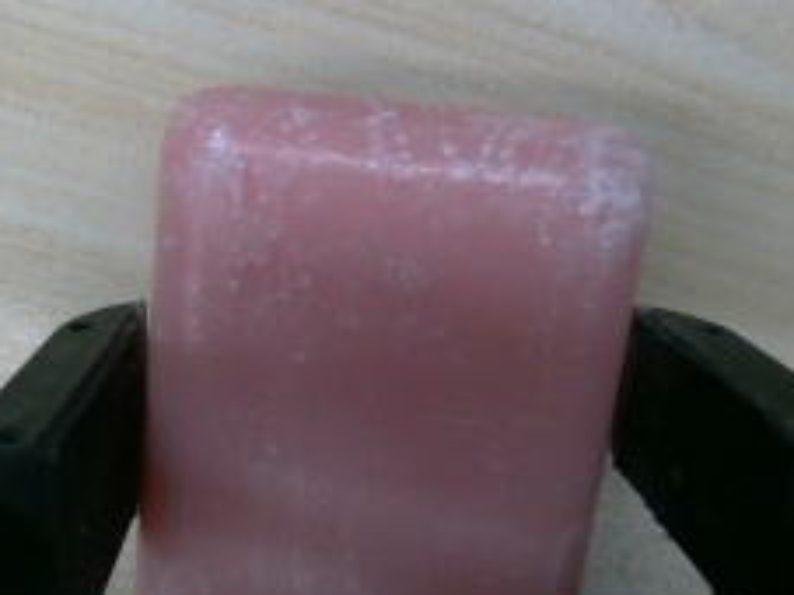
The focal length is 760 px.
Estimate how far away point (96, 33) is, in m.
0.107
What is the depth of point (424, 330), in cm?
7.3
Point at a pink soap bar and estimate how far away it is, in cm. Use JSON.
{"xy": [403, 243], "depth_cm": 7.1}
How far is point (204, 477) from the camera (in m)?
0.078
